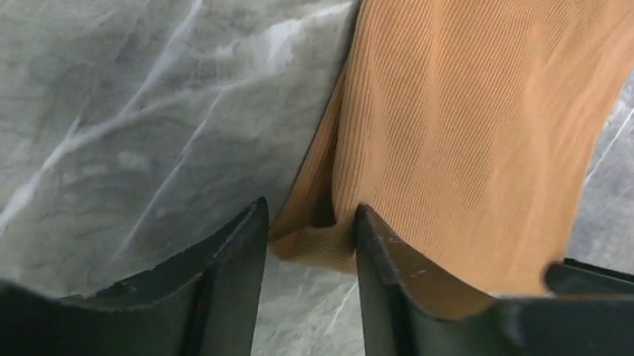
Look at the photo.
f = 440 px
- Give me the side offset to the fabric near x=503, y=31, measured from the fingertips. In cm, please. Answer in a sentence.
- With respect to the gripper tips, the lateral displacement of the fabric is 7.6 centimetres to the right.
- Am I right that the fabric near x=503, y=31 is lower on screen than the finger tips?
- No.
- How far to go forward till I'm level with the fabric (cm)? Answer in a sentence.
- Along where the gripper points, the separation between its tips and the fabric is 7.2 centimetres.
